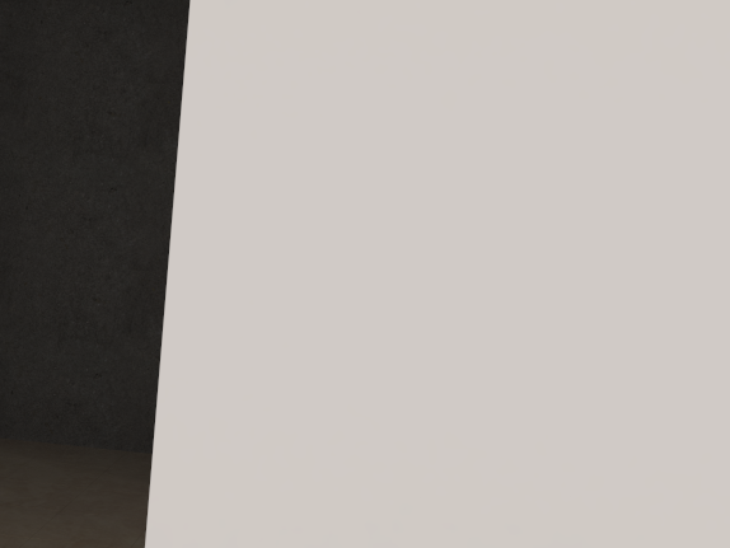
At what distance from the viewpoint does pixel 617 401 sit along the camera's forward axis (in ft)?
7.06

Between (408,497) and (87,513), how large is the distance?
119 inches

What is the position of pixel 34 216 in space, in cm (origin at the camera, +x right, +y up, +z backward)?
(-177, 31, -598)

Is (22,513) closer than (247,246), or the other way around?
(247,246)

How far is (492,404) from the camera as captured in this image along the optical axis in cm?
216

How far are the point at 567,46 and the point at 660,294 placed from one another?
495mm

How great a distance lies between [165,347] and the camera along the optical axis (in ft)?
7.12

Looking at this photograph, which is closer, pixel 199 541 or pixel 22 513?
pixel 199 541

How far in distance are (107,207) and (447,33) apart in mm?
4137

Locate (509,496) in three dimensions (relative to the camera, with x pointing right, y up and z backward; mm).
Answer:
(272, -420, -2168)

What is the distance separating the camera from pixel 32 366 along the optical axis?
6025mm

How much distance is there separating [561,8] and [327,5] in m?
0.44

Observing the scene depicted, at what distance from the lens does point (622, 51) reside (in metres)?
2.11

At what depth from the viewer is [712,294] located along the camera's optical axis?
7.00ft

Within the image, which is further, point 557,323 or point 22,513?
point 22,513

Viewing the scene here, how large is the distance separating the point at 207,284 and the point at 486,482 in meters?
0.65

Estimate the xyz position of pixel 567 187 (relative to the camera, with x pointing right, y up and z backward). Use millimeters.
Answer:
(380, 163, -2130)

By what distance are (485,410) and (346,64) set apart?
27.8 inches

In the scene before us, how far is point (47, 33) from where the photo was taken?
592cm

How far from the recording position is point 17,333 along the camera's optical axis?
602 centimetres

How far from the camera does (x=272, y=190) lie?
2.15 meters
